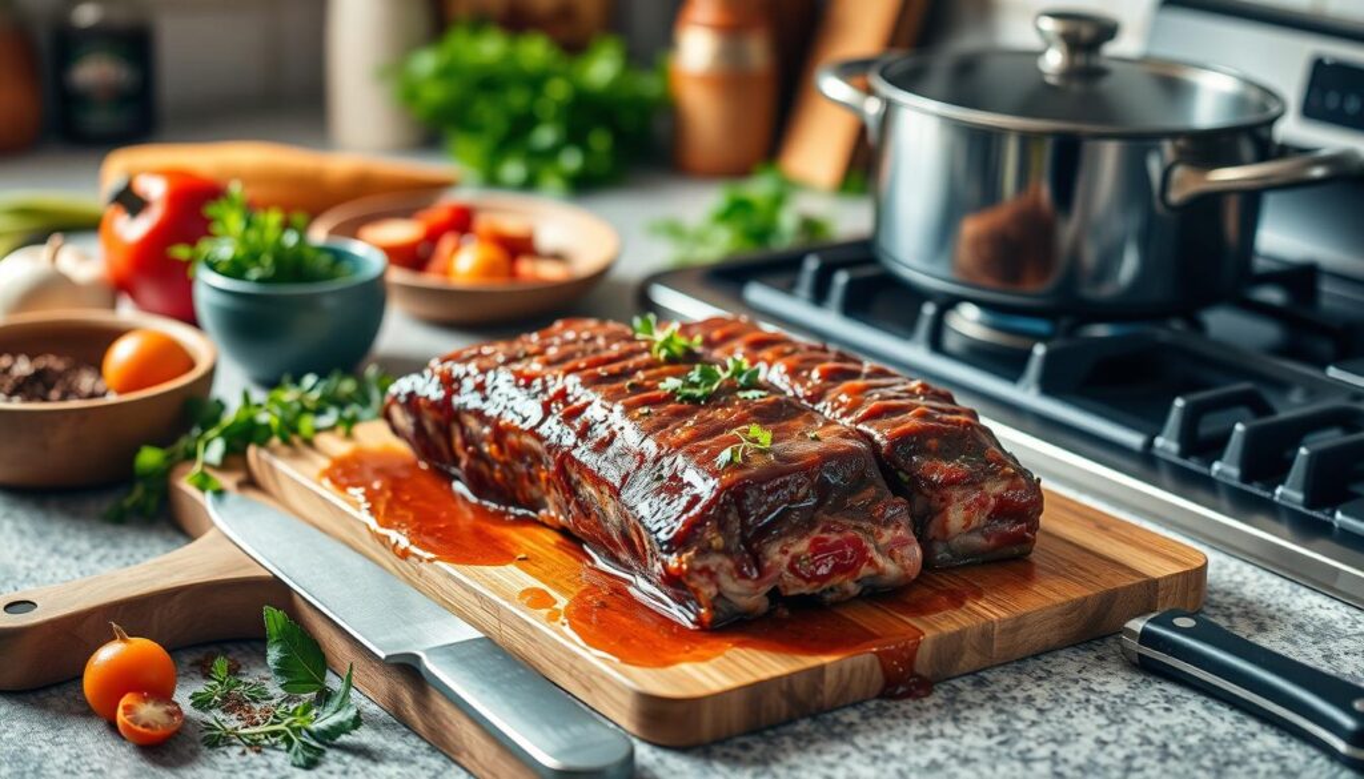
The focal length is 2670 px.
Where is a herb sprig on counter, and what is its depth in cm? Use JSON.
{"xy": [252, 429], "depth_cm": 129.7}
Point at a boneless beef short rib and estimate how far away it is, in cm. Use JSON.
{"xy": [661, 470], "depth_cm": 114.6}
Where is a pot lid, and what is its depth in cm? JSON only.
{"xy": [1076, 89], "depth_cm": 138.6}
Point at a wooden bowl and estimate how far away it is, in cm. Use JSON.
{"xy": [486, 298], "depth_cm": 150.6}
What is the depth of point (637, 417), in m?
1.18
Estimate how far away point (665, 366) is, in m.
1.24
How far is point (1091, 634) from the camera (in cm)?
116.1
